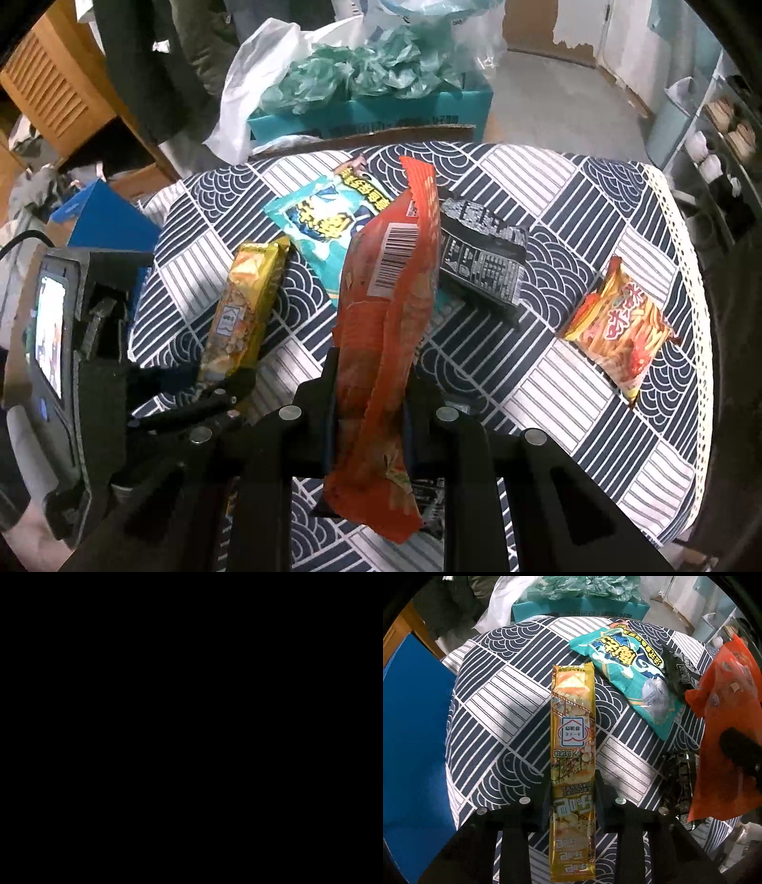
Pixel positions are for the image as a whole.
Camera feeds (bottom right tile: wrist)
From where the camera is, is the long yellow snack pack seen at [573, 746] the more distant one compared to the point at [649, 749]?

No.

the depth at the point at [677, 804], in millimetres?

From where the picture was taken, the point at [677, 804] is about 109mm away.

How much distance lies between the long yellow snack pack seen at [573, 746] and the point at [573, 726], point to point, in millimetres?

The 3D distance between the long yellow snack pack seen at [573, 746] and the point at [573, 726] comes to 15mm.

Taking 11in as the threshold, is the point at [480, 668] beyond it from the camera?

No.

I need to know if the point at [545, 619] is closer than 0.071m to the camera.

No.

